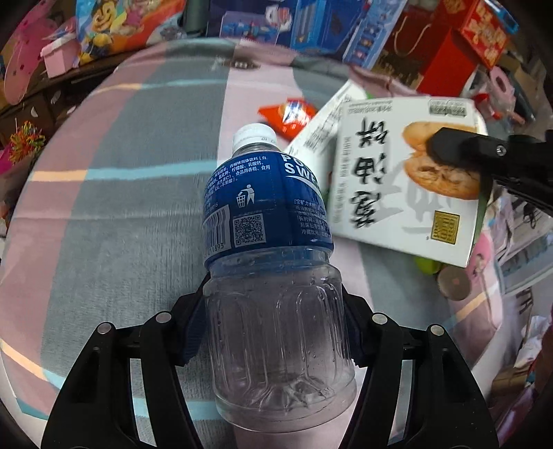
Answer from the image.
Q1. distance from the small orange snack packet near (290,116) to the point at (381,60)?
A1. 82.5 cm.

